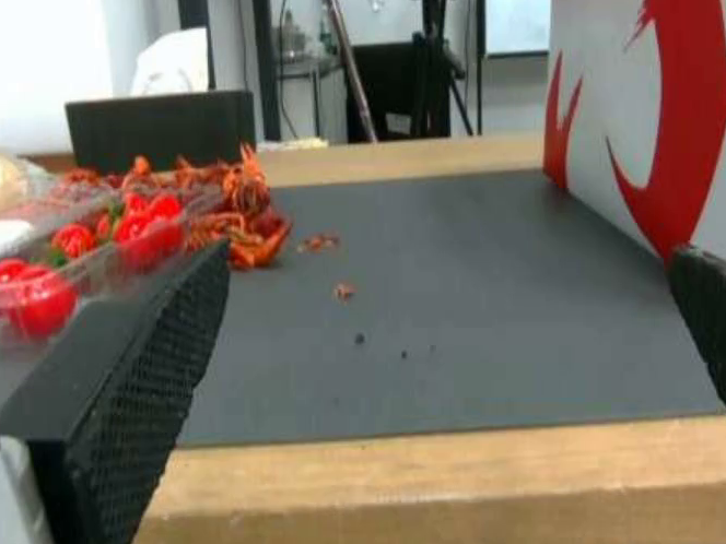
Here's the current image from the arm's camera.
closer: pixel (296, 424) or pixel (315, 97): pixel (296, 424)
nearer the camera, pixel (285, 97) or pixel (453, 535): pixel (453, 535)
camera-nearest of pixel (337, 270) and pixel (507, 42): pixel (337, 270)
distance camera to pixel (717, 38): 9.9 inches
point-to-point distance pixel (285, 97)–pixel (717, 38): 65.7 inches
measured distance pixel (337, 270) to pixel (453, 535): 8.1 inches
